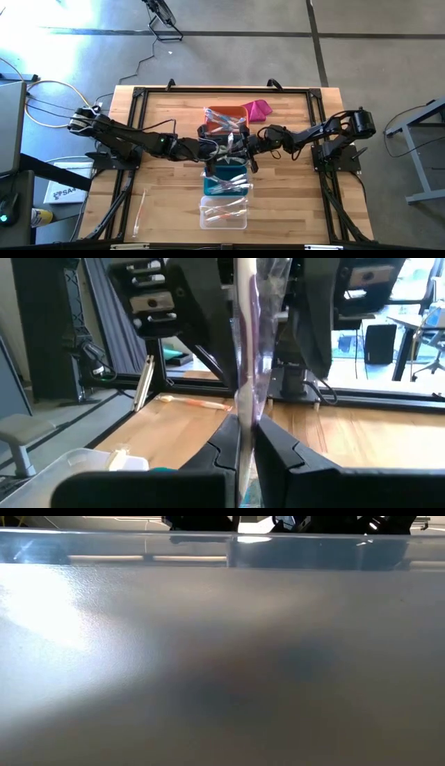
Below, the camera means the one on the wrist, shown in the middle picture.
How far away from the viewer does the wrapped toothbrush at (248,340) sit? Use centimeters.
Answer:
8.8 cm
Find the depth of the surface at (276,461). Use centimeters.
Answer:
6.5 cm
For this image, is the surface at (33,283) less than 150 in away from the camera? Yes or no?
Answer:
yes
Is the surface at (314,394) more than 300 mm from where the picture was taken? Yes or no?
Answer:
yes
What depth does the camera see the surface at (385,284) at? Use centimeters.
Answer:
14.6 cm
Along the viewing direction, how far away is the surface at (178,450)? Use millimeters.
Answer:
399 mm
